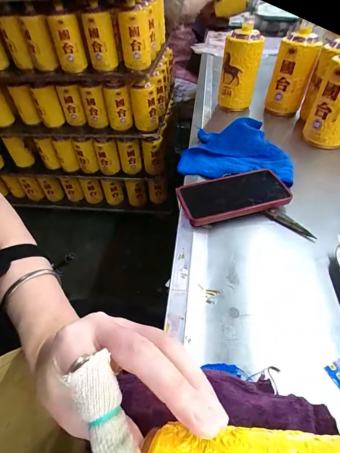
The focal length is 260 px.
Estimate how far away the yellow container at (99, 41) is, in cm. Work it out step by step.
Edge pixels: (95, 12), (106, 72)
True span: about 18.5 cm
Apparent span = sqrt((106 - 95)^2 + (72 - 12)^2) = 61 px
Distance from the camera = focal length * true span / apparent span = 260 * 18.5 / 61 = 78.9 cm
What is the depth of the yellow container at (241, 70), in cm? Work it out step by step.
Edge pixels: (250, 17), (231, 111)
True span: about 23.6 cm
Apparent span = sqrt((250 - 231)^2 + (111 - 17)^2) = 96 px
Distance from the camera = focal length * true span / apparent span = 260 * 23.6 / 96 = 63.9 cm
